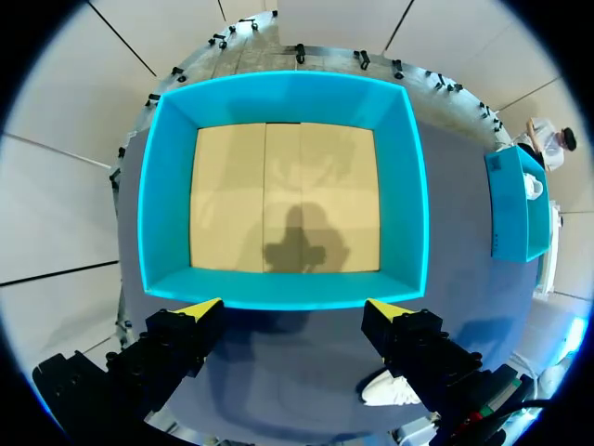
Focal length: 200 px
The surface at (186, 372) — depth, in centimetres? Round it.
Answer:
5
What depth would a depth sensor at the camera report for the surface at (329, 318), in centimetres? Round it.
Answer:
34
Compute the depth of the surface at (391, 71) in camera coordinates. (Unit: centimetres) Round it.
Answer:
111
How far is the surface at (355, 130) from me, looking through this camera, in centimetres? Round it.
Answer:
34
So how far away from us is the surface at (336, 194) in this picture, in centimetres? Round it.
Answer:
34
